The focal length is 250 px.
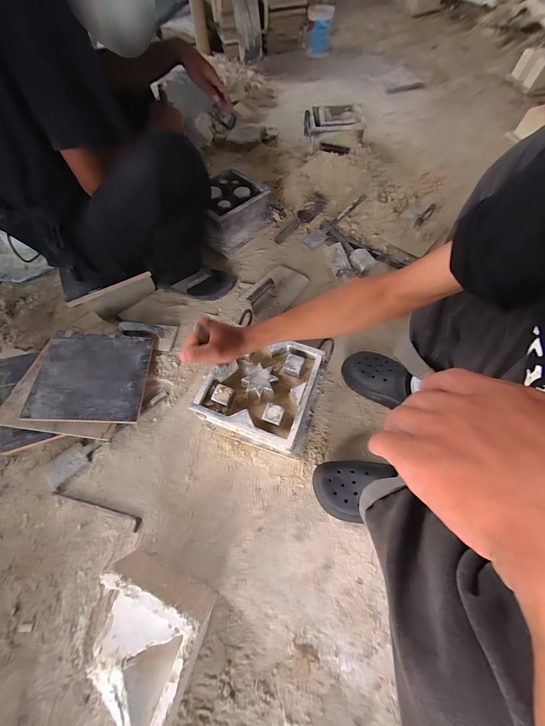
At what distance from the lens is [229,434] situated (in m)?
0.613

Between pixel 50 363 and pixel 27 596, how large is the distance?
0.505 m

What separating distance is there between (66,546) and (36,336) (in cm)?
63.7

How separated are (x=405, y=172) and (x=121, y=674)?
176.2 centimetres

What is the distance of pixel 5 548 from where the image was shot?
0.547 metres

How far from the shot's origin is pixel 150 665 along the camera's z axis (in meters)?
0.405

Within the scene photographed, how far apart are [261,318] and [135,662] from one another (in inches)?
29.19

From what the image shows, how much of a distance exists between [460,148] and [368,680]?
202.4cm

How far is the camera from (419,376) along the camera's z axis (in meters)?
0.486

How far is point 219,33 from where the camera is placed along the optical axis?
60.44 inches

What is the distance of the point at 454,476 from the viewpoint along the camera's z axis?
0.100 m

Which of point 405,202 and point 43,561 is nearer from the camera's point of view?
point 43,561

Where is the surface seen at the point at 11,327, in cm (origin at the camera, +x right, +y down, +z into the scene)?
(-87.0, -11.9, 81.8)

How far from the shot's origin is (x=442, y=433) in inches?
4.66

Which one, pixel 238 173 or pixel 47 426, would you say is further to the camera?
pixel 238 173

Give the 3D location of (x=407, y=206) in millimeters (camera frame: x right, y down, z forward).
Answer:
(554, -640, 1002)

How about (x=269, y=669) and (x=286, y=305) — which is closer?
(x=269, y=669)

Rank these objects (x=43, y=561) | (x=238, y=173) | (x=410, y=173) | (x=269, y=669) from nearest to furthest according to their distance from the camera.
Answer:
(x=269, y=669) → (x=43, y=561) → (x=238, y=173) → (x=410, y=173)

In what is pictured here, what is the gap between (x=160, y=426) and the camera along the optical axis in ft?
2.107

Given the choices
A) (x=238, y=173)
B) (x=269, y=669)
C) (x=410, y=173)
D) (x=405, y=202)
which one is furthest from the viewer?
(x=410, y=173)

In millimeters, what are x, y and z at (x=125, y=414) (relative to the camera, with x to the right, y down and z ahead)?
(-370, 129, 617)

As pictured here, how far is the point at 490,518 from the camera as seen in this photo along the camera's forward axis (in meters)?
0.085

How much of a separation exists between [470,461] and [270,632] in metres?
0.596
